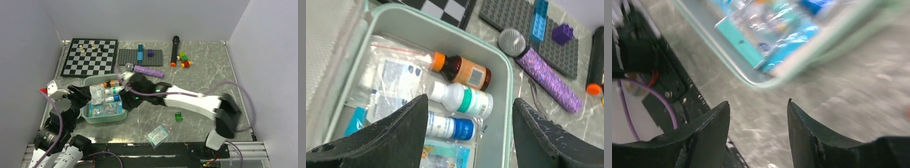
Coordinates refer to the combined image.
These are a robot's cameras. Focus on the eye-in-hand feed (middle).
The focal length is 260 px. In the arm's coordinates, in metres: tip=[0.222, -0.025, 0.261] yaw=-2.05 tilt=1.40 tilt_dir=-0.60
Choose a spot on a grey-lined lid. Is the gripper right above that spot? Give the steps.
Grey-lined lid: pixel (308, 50)
Where the gripper would land: (370, 154)
Offset right in the image ≈ -0.094 m
Offset up in the image ≈ 0.088 m
Image right, in the arm's axes = (cos(yaw), sin(yaw)) = (cos(-2.05), sin(-2.05)) = (-0.461, -0.887)
Image up, in the arm's axes = (-sin(yaw), cos(yaw)) = (0.887, -0.461)
Move = offset right * image right + offset up * image up = -0.094 * (-0.461, -0.887) + 0.088 * (0.887, -0.461) = (0.121, 0.043) m
New position = tip + move = (0.222, -0.025) + (0.121, 0.043) = (0.343, 0.018) m
Length of the move = sqrt(0.121^2 + 0.043^2) = 0.128 m
Lined up (within 0.02 m)? 0.128 >= 0.02, so no
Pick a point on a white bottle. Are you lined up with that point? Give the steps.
White bottle: pixel (463, 98)
Where the gripper would land: (370, 154)
Offset right in the image ≈ 0.109 m
Offset up in the image ≈ 0.089 m
Image right, in the arm's axes = (cos(yaw), sin(yaw)) = (cos(-2.05), sin(-2.05)) = (-0.461, -0.887)
Image up, in the arm's axes = (-sin(yaw), cos(yaw)) = (0.887, -0.461)
Move = offset right * image right + offset up * image up = 0.109 * (-0.461, -0.887) + 0.089 * (0.887, -0.461) = (0.029, -0.138) m
New position = tip + move = (0.222, -0.025) + (0.029, -0.138) = (0.251, -0.163) m
Length of the move = sqrt(0.029^2 + (-0.138)^2) = 0.141 m
Lined up (within 0.02 m)? 0.141 >= 0.02, so no
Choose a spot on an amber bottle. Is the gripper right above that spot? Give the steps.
Amber bottle: pixel (466, 70)
Where the gripper would land: (370, 154)
Offset right in the image ≈ 0.111 m
Offset up in the image ≈ 0.137 m
Image right, in the arm's axes = (cos(yaw), sin(yaw)) = (cos(-2.05), sin(-2.05)) = (-0.461, -0.887)
Image up, in the arm's axes = (-sin(yaw), cos(yaw)) = (0.887, -0.461)
Move = offset right * image right + offset up * image up = 0.111 * (-0.461, -0.887) + 0.137 * (0.887, -0.461) = (0.070, -0.162) m
New position = tip + move = (0.222, -0.025) + (0.070, -0.162) = (0.292, -0.187) m
Length of the move = sqrt(0.070^2 + (-0.162)^2) = 0.176 m
Lined up (within 0.02 m)? 0.176 >= 0.02, so no
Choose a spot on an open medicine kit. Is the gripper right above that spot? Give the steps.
Open medicine kit: pixel (496, 143)
Where the gripper would land: (370, 154)
Offset right in the image ≈ 0.160 m
Offset up in the image ≈ 0.028 m
Image right, in the arm's axes = (cos(yaw), sin(yaw)) = (cos(-2.05), sin(-2.05)) = (-0.461, -0.887)
Image up, in the arm's axes = (-sin(yaw), cos(yaw)) = (0.887, -0.461)
Move = offset right * image right + offset up * image up = 0.160 * (-0.461, -0.887) + 0.028 * (0.887, -0.461) = (-0.049, -0.155) m
New position = tip + move = (0.222, -0.025) + (-0.049, -0.155) = (0.173, -0.180) m
Length of the move = sqrt((-0.049)^2 + (-0.155)^2) = 0.163 m
Lined up (within 0.02 m)? 0.163 >= 0.02, so no
